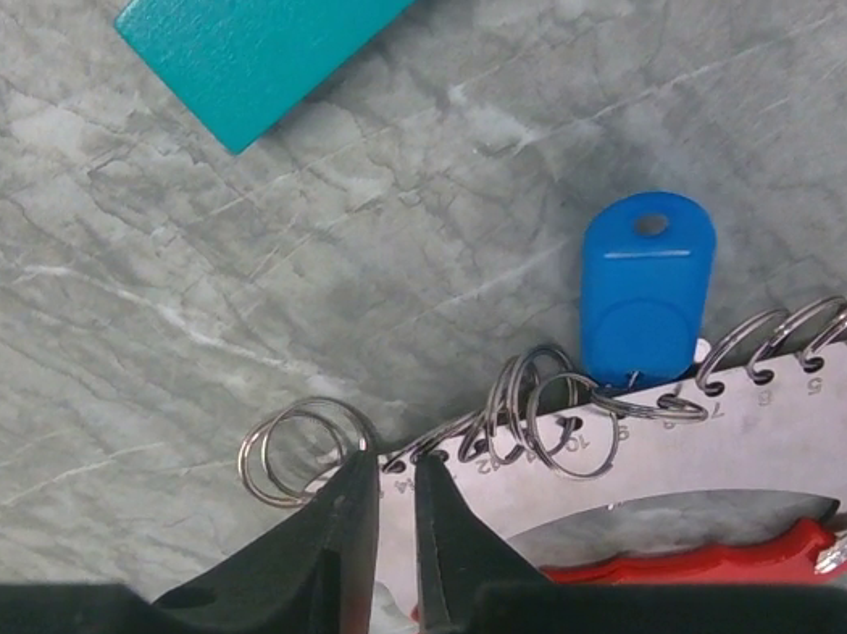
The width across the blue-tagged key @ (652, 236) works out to 2 cm.
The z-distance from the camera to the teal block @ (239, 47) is 10 cm.
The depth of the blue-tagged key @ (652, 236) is 12 cm.
